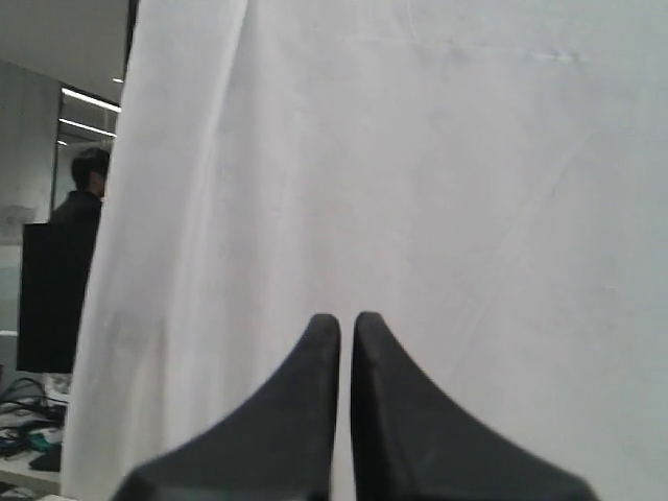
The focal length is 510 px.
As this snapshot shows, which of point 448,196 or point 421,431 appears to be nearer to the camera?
point 421,431

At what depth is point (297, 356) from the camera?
94 mm

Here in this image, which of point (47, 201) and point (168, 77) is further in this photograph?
point (47, 201)

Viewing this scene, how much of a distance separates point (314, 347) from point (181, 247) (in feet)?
2.820

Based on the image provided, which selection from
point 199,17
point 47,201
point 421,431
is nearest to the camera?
point 421,431

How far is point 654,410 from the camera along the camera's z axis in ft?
2.254

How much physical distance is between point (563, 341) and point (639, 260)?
15.0 centimetres

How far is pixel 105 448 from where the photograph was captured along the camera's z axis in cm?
94.7

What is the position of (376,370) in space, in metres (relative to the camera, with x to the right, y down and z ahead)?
(0.007, 0.024, 0.088)

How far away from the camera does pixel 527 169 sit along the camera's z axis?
0.768 metres

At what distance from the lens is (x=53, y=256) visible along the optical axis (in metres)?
1.278

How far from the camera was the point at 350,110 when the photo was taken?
34.19 inches

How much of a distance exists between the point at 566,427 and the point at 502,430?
0.278 feet

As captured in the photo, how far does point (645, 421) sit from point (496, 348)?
20.5cm

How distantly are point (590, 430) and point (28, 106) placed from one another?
6278 mm

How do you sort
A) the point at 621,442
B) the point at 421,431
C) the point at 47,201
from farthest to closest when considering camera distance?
the point at 47,201, the point at 621,442, the point at 421,431

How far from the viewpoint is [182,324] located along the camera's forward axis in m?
0.904

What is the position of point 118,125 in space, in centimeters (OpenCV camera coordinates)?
(-41.4, -20.1, 100.0)

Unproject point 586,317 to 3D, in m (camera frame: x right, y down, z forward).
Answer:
(0.352, 0.122, 0.722)

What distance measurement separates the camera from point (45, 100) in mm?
5748

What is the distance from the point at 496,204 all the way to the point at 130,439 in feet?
2.455

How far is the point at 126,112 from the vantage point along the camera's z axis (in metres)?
1.000
